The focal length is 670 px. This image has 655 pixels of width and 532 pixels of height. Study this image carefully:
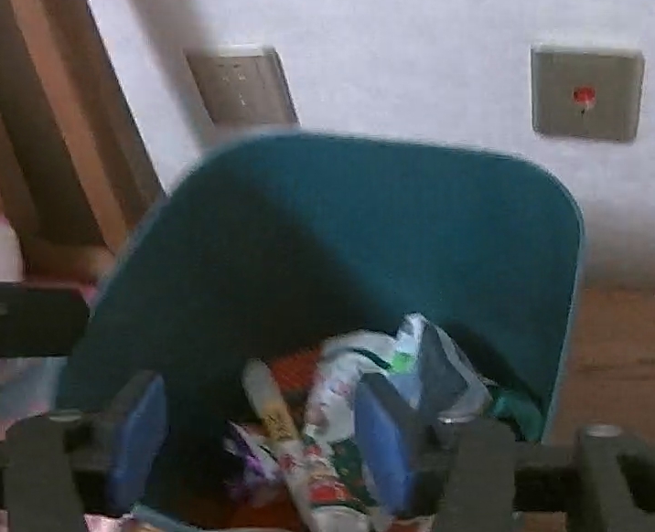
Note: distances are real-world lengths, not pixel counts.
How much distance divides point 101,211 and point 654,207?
47.4 cm

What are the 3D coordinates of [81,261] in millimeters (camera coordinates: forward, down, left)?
(653, -3, 248)

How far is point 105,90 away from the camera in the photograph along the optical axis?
1.625 feet

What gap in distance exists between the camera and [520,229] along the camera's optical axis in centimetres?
35.2

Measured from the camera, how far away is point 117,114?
0.513 m

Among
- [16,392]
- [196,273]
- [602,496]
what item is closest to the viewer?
[602,496]

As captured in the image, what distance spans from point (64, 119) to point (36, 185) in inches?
6.71

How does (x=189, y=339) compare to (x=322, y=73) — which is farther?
(x=322, y=73)

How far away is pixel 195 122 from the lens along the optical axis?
2.024 ft

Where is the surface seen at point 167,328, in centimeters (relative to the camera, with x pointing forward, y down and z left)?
(36.8, 3.5, 8.8)

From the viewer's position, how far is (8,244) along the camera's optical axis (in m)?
0.577

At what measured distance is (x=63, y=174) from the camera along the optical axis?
2.027 ft

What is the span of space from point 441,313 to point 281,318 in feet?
0.353

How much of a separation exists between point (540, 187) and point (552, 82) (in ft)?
0.613

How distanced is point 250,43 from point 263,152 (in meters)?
0.192

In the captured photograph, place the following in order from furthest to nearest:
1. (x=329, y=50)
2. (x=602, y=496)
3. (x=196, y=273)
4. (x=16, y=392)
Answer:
(x=16, y=392), (x=329, y=50), (x=196, y=273), (x=602, y=496)

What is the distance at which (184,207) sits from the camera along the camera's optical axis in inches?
14.42

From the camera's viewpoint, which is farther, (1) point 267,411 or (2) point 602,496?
(1) point 267,411

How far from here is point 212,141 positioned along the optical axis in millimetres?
630

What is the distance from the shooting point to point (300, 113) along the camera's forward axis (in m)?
0.575

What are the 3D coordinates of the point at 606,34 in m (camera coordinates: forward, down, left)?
(0.427, -0.159, -0.199)

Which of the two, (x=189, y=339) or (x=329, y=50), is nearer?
(x=189, y=339)

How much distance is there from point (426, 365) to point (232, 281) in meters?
0.129
